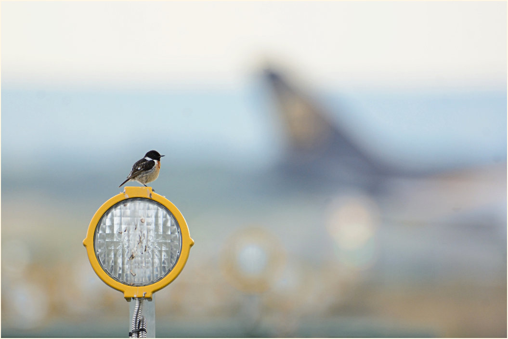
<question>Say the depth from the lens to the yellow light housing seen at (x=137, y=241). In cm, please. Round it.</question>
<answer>162 cm</answer>
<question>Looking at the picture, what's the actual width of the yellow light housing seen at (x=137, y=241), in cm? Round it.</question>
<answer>24 cm</answer>
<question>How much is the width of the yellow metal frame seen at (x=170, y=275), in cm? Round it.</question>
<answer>24 cm</answer>
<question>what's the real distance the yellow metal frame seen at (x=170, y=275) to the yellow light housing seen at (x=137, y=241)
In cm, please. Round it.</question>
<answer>12 cm</answer>
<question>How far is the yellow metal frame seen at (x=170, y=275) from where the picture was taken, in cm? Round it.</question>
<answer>156 cm</answer>
